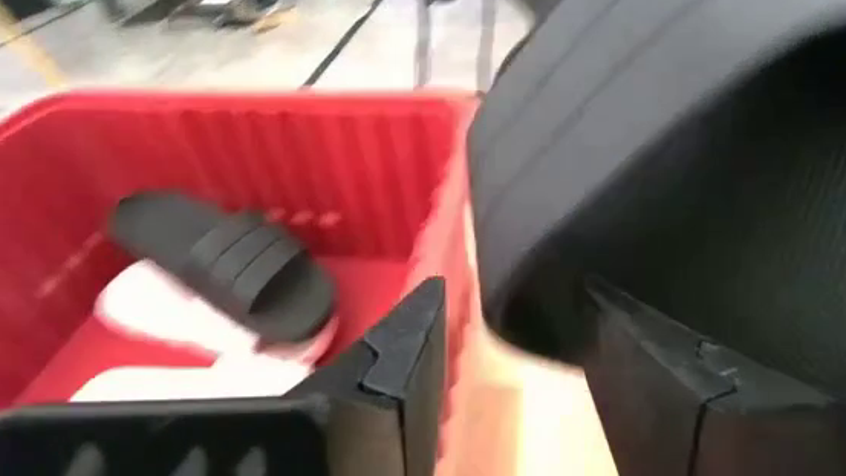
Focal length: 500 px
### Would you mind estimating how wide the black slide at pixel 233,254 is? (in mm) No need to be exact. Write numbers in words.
Eighty-six millimetres.

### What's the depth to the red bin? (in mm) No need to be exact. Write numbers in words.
Four hundred seventy-three millimetres.

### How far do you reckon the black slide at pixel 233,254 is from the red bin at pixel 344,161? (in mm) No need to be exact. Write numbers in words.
One hundred twenty-nine millimetres.

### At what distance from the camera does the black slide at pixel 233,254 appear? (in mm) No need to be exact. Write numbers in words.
Four hundred twenty-six millimetres.

